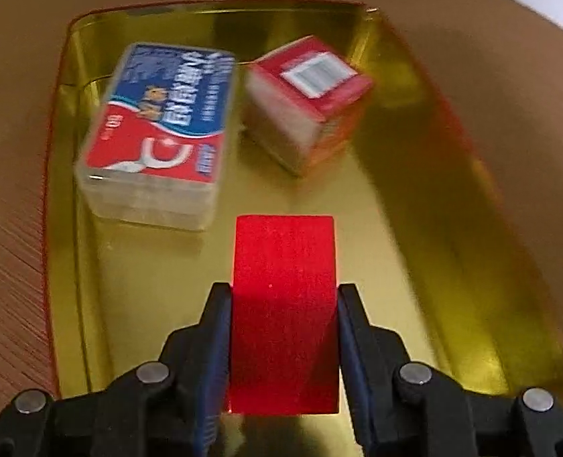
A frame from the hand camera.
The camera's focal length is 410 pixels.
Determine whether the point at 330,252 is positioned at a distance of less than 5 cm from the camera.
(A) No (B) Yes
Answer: (A)
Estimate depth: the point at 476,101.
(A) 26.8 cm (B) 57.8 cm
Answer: (A)
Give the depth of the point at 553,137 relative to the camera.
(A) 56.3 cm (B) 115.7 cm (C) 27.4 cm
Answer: (C)
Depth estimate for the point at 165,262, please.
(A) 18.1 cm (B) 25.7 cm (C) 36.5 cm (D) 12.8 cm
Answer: (A)
